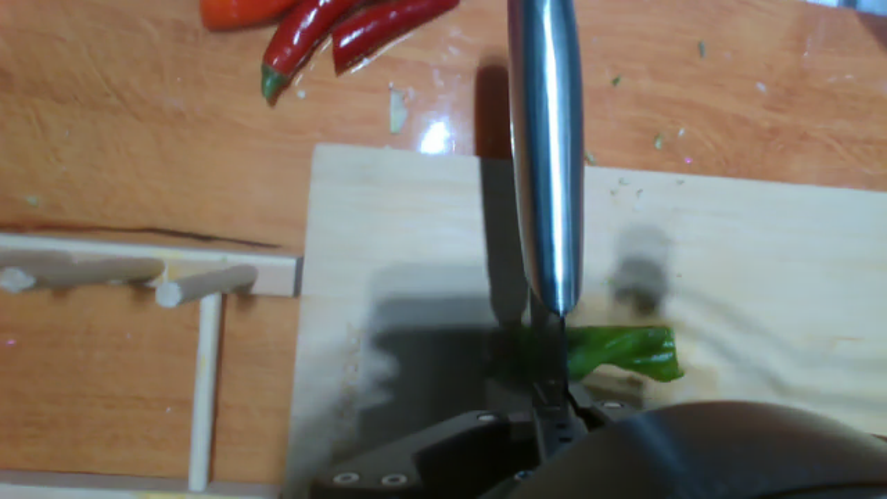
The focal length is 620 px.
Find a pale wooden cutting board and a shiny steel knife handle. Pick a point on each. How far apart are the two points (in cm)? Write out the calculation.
Pale wooden cutting board: at (768, 250), depth ≈ 30.9 cm
Shiny steel knife handle: at (543, 40), depth ≈ 16.4 cm
Offset in the image plane ≈ 14.2 cm
Depth offset = 30.9 - 16.4 = 14.5 cm
Distance = √(offset in the image plane² + depth offset²) = √(14.2² + 14.5²) = 20.3 cm
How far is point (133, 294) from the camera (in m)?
0.310
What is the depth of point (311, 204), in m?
0.297
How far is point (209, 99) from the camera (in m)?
0.311
